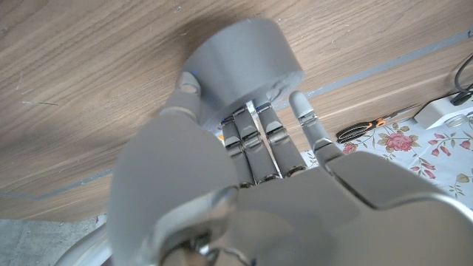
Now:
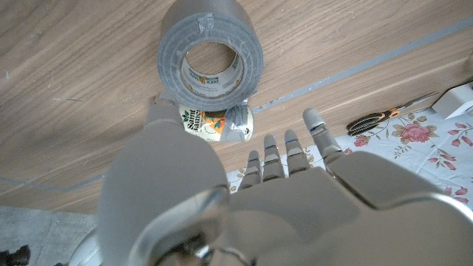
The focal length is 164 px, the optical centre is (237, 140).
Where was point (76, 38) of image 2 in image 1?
[50, 37]
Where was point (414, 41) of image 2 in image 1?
[402, 56]
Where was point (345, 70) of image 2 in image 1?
[338, 81]
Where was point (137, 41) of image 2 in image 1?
[122, 43]
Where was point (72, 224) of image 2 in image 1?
[45, 234]
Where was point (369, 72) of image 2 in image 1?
[360, 83]
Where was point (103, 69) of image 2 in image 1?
[82, 72]
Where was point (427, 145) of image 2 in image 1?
[410, 154]
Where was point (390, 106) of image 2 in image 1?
[377, 116]
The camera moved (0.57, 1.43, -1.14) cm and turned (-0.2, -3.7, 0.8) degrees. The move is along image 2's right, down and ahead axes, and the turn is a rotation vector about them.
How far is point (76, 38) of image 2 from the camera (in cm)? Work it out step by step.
In image 1: (50, 37)
Lens distortion: small, but non-square pixels can throw off triangulation
Depth by eye ≈ 20.0 cm
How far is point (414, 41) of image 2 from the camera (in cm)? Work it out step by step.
In image 1: (402, 56)
Lens distortion: small, but non-square pixels can throw off triangulation
Depth by eye ≈ 28.8 cm
